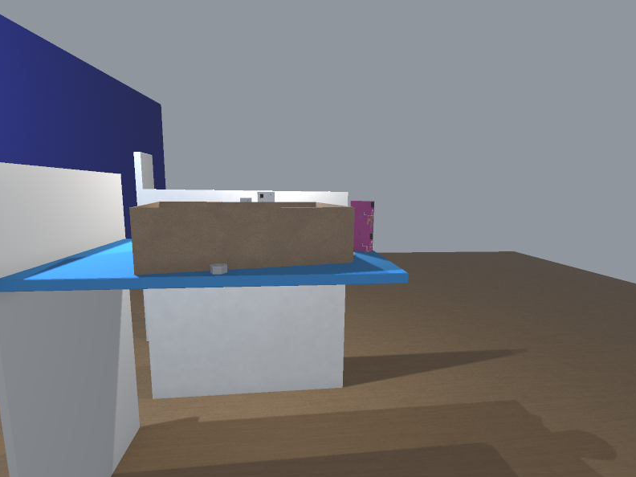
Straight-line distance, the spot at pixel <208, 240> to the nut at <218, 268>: 8.4 cm.
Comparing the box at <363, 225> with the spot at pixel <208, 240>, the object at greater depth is the box at <363, 225>.
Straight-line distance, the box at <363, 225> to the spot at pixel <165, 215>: 64.6 cm.
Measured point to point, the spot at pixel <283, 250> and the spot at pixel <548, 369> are 213.0 cm apart.
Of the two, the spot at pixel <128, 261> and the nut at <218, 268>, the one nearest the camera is the nut at <218, 268>.
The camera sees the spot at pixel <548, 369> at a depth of 208.2 cm.
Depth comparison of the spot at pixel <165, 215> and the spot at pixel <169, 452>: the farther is the spot at pixel <169, 452>.
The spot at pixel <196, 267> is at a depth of 85.9 cm.
